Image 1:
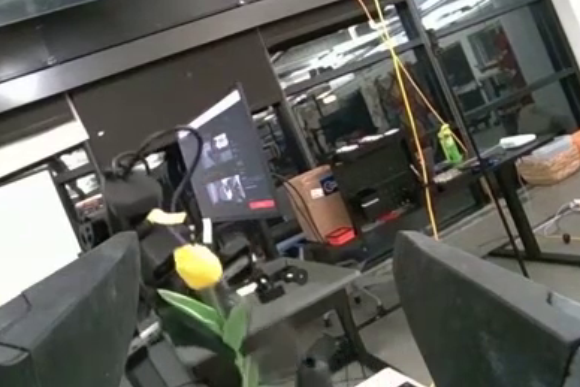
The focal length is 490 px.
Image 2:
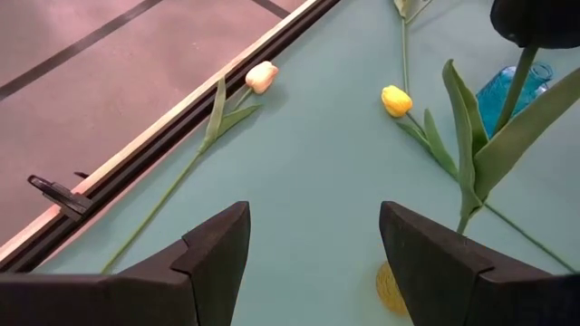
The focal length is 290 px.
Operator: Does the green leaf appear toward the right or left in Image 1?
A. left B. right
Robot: A
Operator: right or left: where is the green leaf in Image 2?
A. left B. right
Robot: B
